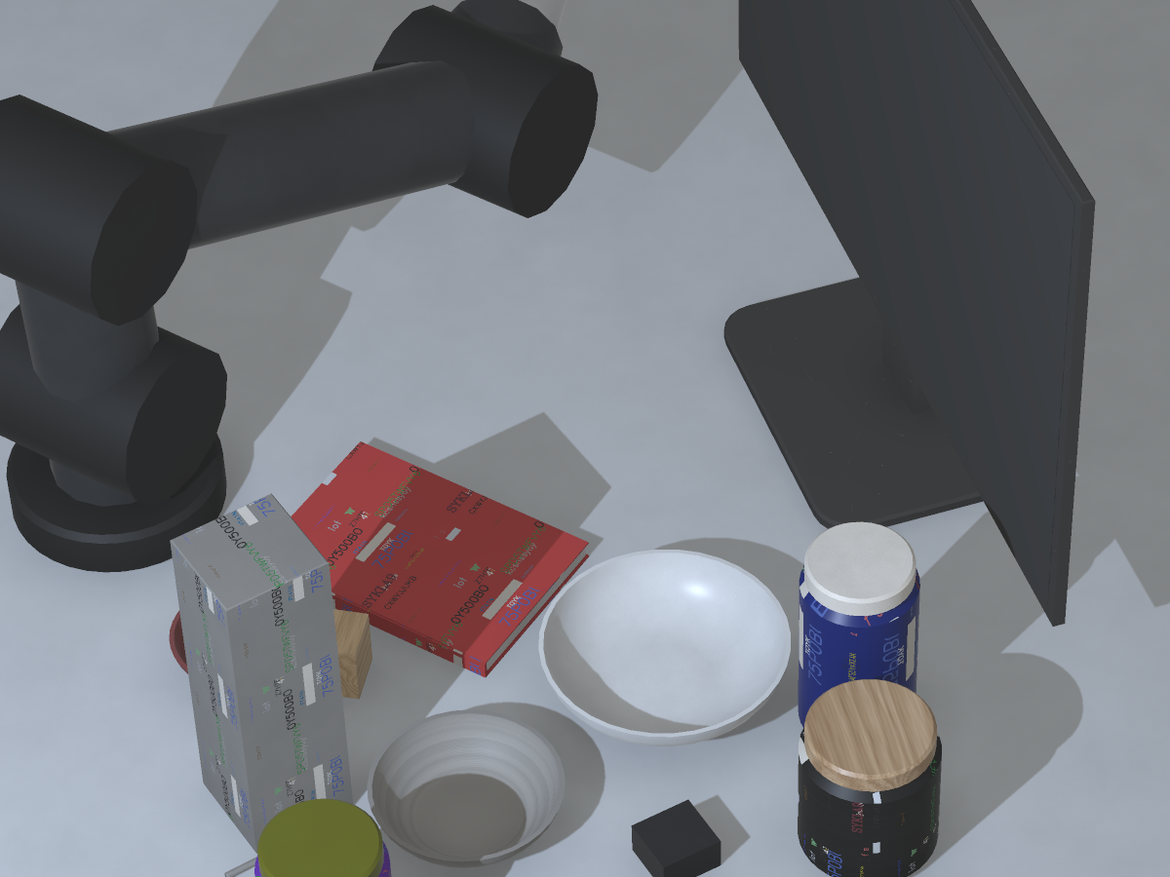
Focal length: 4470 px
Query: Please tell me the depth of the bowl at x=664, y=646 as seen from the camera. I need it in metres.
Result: 2.82
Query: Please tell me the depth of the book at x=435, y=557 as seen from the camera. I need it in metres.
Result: 2.87
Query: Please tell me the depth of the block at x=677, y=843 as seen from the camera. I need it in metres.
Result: 2.69
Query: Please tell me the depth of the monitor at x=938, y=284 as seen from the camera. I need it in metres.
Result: 2.79
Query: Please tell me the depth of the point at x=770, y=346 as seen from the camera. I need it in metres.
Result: 3.00
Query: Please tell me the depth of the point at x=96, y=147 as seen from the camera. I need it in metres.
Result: 2.70
